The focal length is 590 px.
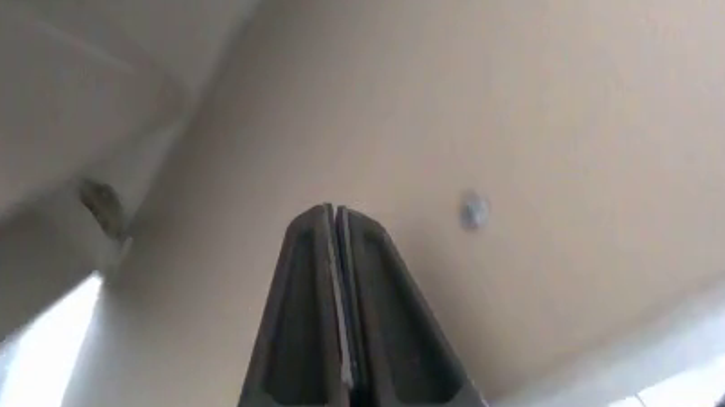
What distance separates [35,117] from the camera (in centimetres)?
35.8

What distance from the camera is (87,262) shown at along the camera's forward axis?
0.60 meters

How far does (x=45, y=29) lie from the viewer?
1.375ft

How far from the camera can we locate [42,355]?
2.058 ft

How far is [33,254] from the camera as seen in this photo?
568 mm

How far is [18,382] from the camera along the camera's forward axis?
0.59 m

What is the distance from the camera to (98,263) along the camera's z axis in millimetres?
608
